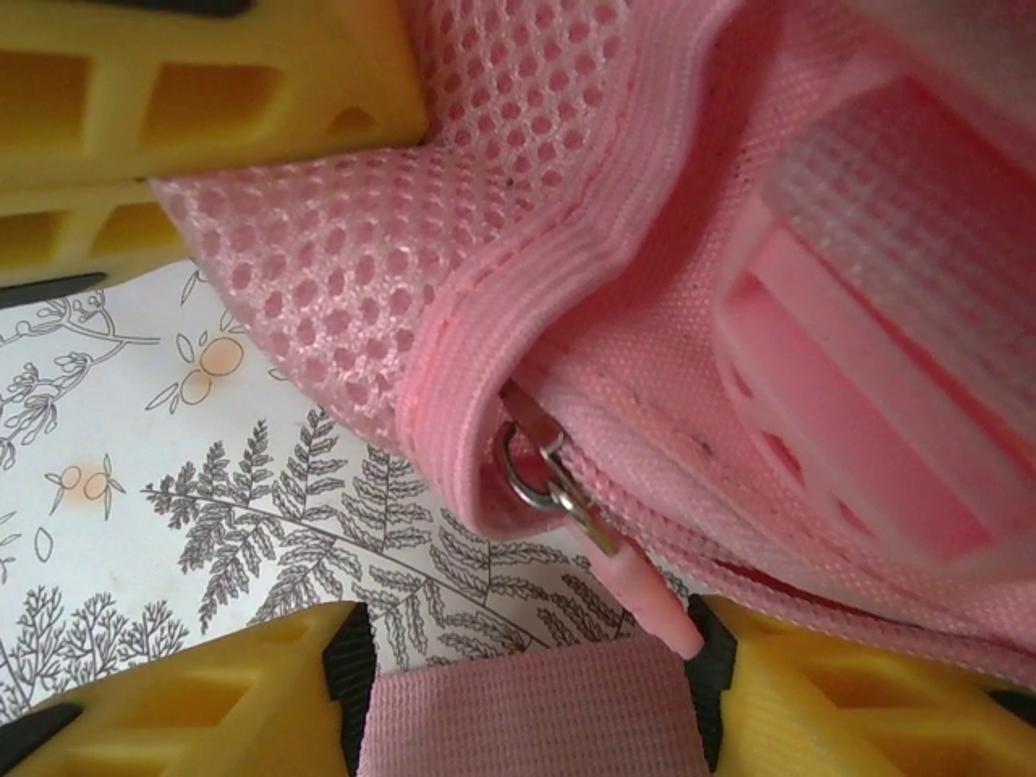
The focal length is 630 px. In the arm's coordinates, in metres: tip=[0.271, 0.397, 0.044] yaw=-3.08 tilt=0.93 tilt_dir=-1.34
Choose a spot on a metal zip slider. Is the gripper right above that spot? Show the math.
Metal zip slider: pixel (620, 565)
Where the gripper would land: (563, 644)
Error right in the picture ~ 0.017 m
Error up in the picture ~ 0.001 m
Picture right, in the arm's axes = (cos(yaw), sin(yaw)) = (cos(-3.08), sin(-3.08)) = (-0.998, -0.062)
Picture up, in the arm's axes = (-sin(yaw), cos(yaw)) = (0.062, -0.998)
Move = error right * picture right + error up * picture up = 0.017 * (-0.998, -0.062) + 0.001 * (0.062, -0.998) = (-0.017, -0.002) m
Target = tip + move = (0.271, 0.397) + (-0.017, -0.002) = (0.254, 0.395) m
Distance to move = sqrt((-0.017)**2 + (-0.002)**2) = 0.017 m
Lined up (within 0.02 m)? 0.017 < 0.02, so yes
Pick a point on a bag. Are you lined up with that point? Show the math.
Bag: pixel (724, 233)
Where the gripper would land: (563, 644)
Error right in the picture ~ 0.028 m
Error up in the picture ~ 0.022 m
Picture right, in the arm's axes = (cos(yaw), sin(yaw)) = (cos(-3.08), sin(-3.08)) = (-0.998, -0.062)
Picture up, in the arm's axes = (-sin(yaw), cos(yaw)) = (0.062, -0.998)
Move = error right * picture right + error up * picture up = 0.028 * (-0.998, -0.062) + 0.022 * (0.062, -0.998) = (-0.027, -0.024) m
Target = tip + move = (0.271, 0.397) + (-0.027, -0.024) = (0.244, 0.373) m
Distance to move = sqrt((-0.027)**2 + (-0.024)**2) = 0.036 m
Lined up (within 0.02 m)? 0.036 >= 0.02, so no
